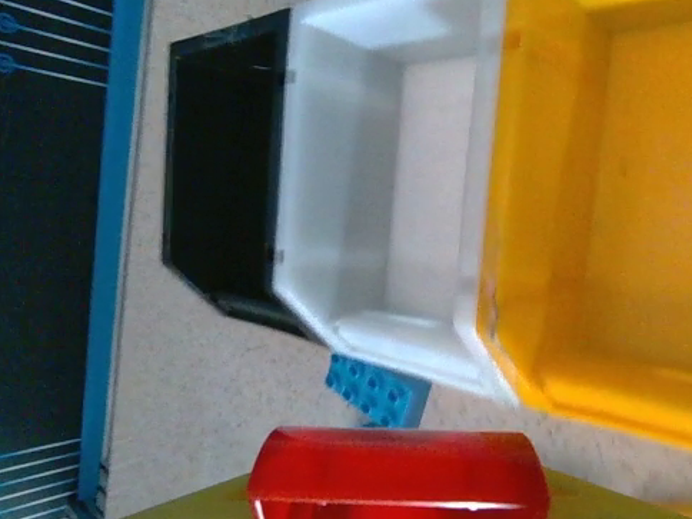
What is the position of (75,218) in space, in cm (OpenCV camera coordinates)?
(-30.5, -4.6, 65.5)

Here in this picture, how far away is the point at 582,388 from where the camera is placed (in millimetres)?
214

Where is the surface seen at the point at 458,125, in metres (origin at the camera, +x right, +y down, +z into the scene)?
(0.061, -0.073, 0.302)

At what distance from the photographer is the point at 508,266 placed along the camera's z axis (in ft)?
0.67

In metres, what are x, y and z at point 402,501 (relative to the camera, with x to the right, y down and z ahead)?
(0.006, 0.026, 0.060)

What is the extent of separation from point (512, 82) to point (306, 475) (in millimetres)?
173

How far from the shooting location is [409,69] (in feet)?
1.07

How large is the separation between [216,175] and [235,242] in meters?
0.05

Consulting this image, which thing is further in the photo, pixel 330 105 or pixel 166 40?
pixel 166 40

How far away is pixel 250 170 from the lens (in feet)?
1.31

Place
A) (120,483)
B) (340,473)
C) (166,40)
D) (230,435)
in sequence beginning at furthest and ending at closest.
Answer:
1. (120,483)
2. (166,40)
3. (230,435)
4. (340,473)

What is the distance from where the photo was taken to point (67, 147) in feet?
2.08

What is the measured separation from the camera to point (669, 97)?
22.5 centimetres

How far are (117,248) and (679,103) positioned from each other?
610 mm

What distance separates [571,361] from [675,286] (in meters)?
0.05

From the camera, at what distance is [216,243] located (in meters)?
0.39

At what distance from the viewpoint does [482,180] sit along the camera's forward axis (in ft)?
0.67

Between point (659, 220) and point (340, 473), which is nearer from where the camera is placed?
point (340, 473)

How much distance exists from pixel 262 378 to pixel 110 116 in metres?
0.39

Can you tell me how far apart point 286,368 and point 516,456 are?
0.36 metres

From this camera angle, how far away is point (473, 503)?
5.9cm

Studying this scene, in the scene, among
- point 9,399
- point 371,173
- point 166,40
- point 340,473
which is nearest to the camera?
point 340,473

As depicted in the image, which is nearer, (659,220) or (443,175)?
(659,220)
